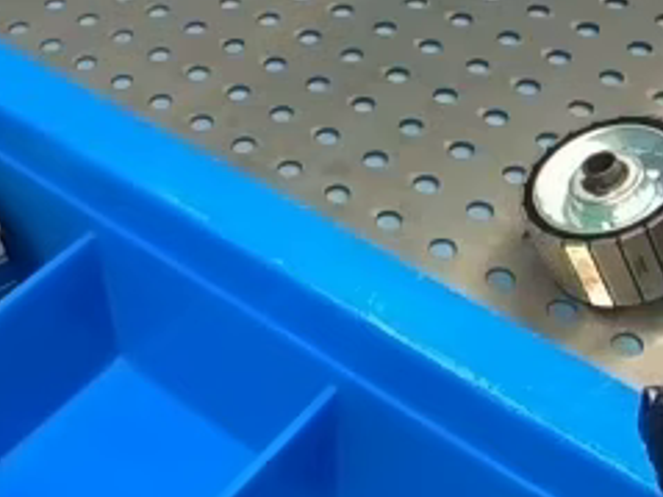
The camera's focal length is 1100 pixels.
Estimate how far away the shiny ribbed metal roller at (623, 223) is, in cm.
26.3
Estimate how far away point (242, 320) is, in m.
0.19
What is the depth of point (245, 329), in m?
0.19
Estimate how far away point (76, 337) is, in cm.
21.9
